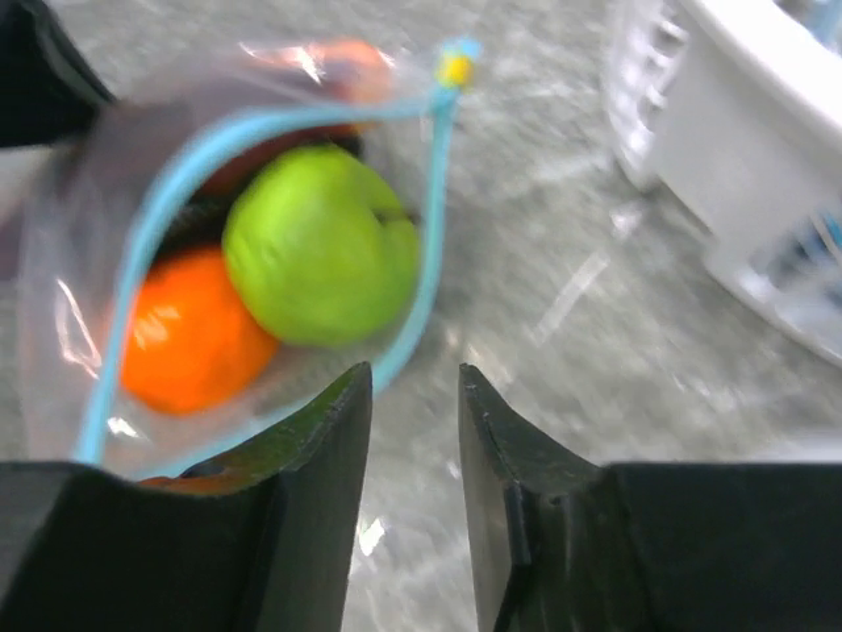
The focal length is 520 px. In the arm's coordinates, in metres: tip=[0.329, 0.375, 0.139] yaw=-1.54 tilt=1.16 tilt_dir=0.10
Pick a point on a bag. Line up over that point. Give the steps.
Bag: pixel (238, 177)
Where the gripper would land: (460, 415)
Offset right in the image ≈ -0.087 m
Offset up in the image ≈ 0.096 m
Image right, in the arm's axes = (cos(yaw), sin(yaw)) = (cos(-1.54), sin(-1.54)) = (0.031, -1.000)
Image up, in the arm's axes = (-sin(yaw), cos(yaw)) = (1.000, 0.031)
Move = offset right · image right + offset up · image up = -0.087 · (0.031, -1.000) + 0.096 · (1.000, 0.031) = (0.093, 0.090) m
Target = tip + move = (0.329, 0.375) + (0.093, 0.090) = (0.422, 0.465) m
Distance to move = √(0.093² + 0.090²) = 0.129 m
Lined up before moving (within 0.02 m)? 0.129 ≥ 0.02, so no
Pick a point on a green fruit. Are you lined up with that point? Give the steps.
Green fruit: pixel (320, 242)
Where the gripper would land: (460, 415)
Offset right in the image ≈ -0.044 m
Offset up in the image ≈ 0.059 m
Image right, in the arm's axes = (cos(yaw), sin(yaw)) = (cos(-1.54), sin(-1.54)) = (0.031, -1.000)
Image up, in the arm's axes = (-sin(yaw), cos(yaw)) = (1.000, 0.031)
Move = offset right · image right + offset up · image up = -0.044 · (0.031, -1.000) + 0.059 · (1.000, 0.031) = (0.058, 0.046) m
Target = tip + move = (0.329, 0.375) + (0.058, 0.046) = (0.387, 0.421) m
Distance to move = √(0.058² + 0.046²) = 0.074 m
Lined up (within 0.02 m)? 0.074 ≥ 0.02, so no
